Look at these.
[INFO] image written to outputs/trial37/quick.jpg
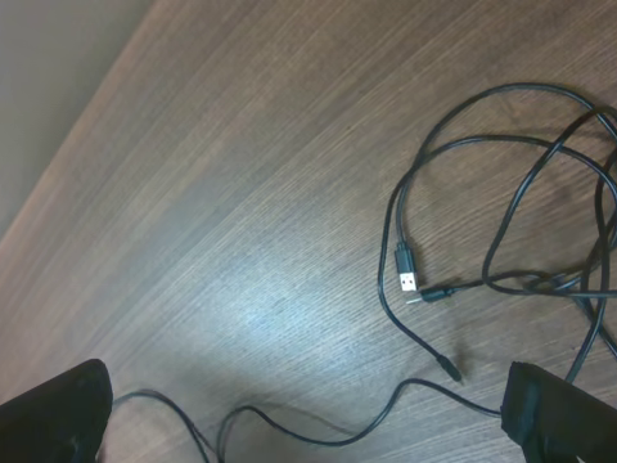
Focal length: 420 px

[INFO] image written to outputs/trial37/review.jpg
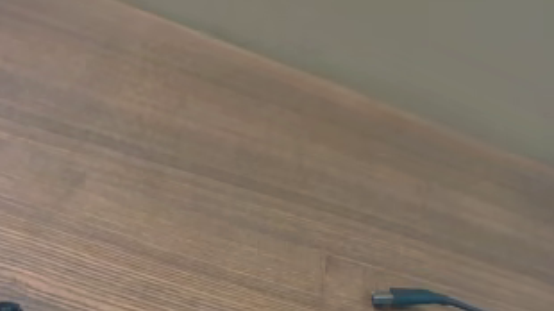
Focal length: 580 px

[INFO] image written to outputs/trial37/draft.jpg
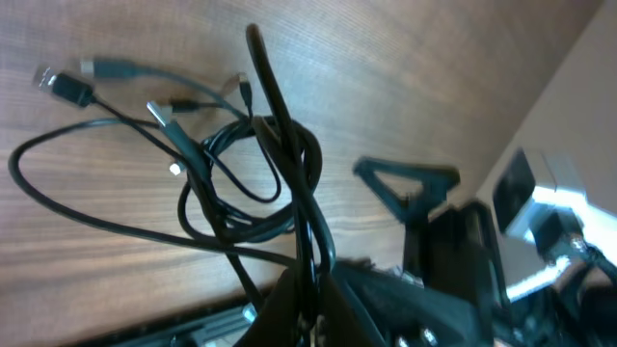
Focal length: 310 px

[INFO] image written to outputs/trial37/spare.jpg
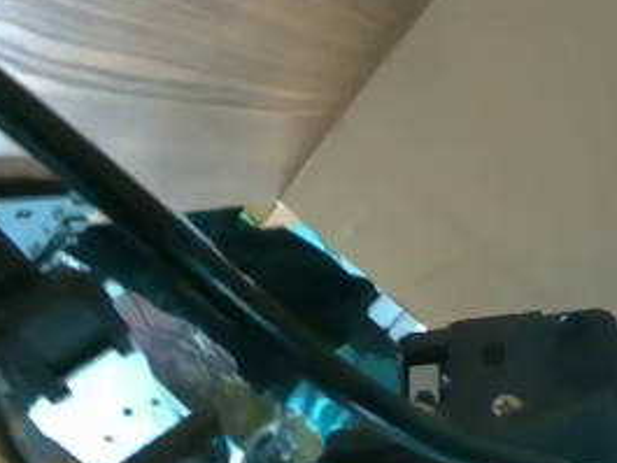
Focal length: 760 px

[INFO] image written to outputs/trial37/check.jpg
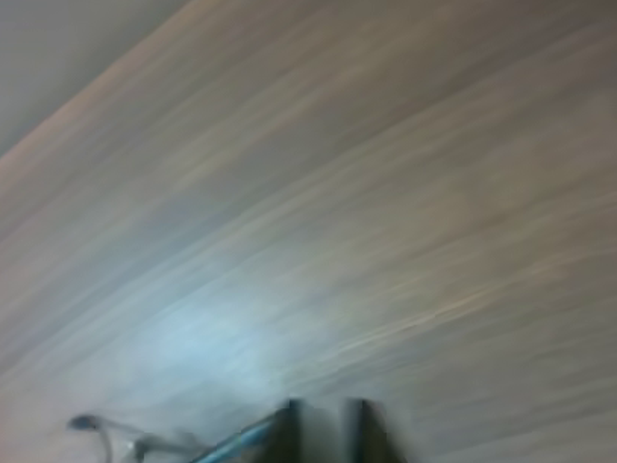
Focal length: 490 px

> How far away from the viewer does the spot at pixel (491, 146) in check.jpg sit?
0.342 m.
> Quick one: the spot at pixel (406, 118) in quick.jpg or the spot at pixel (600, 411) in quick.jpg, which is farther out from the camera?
The spot at pixel (406, 118) in quick.jpg.
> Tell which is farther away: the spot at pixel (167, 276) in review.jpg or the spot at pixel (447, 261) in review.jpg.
The spot at pixel (447, 261) in review.jpg.
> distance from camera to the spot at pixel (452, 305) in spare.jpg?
0.954 m.
